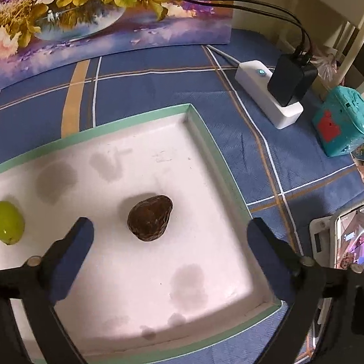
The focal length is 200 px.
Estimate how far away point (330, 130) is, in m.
0.206
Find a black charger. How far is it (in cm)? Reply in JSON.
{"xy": [283, 87], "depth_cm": 20.2}
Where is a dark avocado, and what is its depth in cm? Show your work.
Pixel: (149, 217)
Edges: (140, 240), (156, 195)
Size in pixels = √((156 - 140)² + (240 - 195)²) = 48 px
Actual size ≈ 4.0 cm
Distance from the camera = focal length · actual size / size in pixels = 200 · 4.0 / 48 = 16.7 cm
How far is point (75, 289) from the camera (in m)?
0.146
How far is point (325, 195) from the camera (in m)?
0.192
